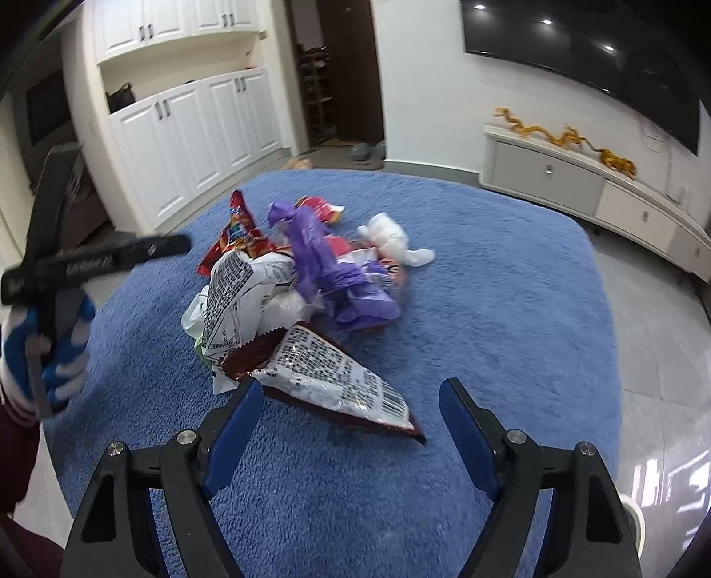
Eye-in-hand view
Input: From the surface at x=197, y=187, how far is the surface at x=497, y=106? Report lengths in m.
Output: 1.899
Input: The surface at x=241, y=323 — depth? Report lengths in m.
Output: 0.129
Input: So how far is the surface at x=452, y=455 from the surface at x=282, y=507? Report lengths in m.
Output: 0.098
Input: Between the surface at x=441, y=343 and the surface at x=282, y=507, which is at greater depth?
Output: surface at x=441, y=343
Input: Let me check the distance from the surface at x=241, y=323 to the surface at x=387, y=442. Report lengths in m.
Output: 0.101
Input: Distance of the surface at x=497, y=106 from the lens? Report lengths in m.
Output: 0.963
